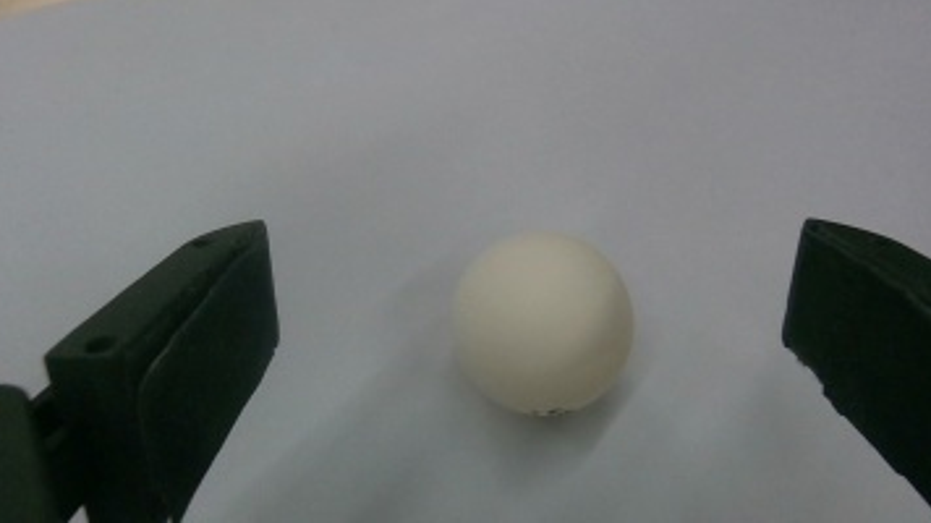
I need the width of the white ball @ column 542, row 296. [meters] 0.037 m
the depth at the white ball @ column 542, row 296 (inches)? 4.4 in
